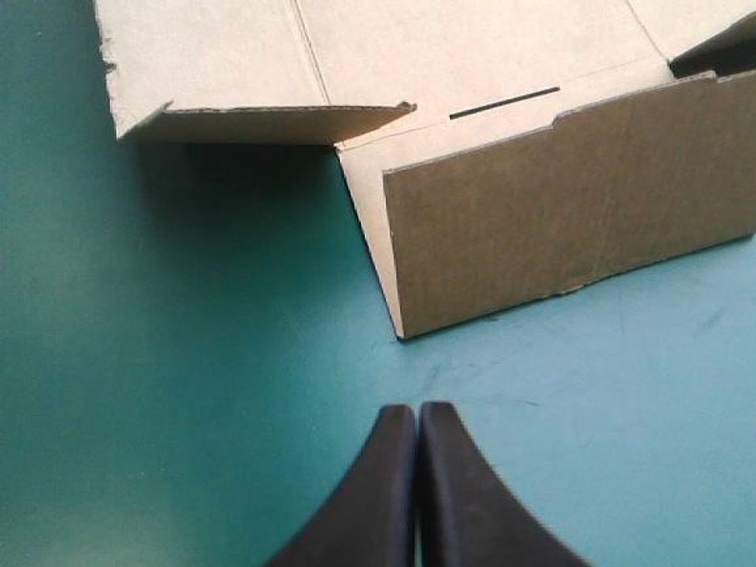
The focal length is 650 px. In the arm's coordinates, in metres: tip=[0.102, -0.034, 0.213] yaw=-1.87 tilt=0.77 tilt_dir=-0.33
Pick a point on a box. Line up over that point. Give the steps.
Box: pixel (536, 149)
Going straight down, the gripper lands at: (410, 509)
Gap right in the image ≈ 0.041 m
Gap up in the image ≈ 0.101 m
Image right, in the arm's axes = (cos(yaw), sin(yaw)) = (cos(-1.87), sin(-1.87)) = (-0.295, -0.956)
Image up, in the arm's axes = (-sin(yaw), cos(yaw)) = (0.956, -0.295)
Move = gap right × image right + gap up × image up = 0.041 × (-0.295, -0.956) + 0.101 × (0.956, -0.295) = (0.084, -0.069) m
Target = tip + move = (0.102, -0.034) + (0.084, -0.069) = (0.186, -0.103) m
Length of the move = √(0.084² + (-0.069)²) = 0.109 m
Already lined up (within 0.02 m)? 0.109 ≥ 0.02, so no
